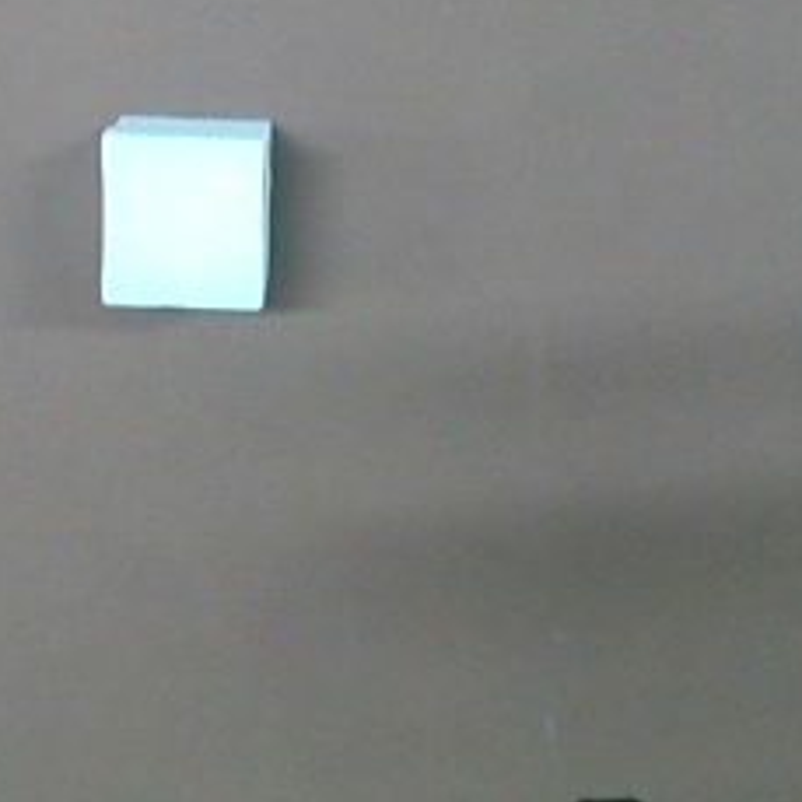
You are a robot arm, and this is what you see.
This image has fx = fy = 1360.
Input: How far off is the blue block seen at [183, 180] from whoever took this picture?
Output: 48.2 cm
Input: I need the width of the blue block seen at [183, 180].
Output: 5.8 cm
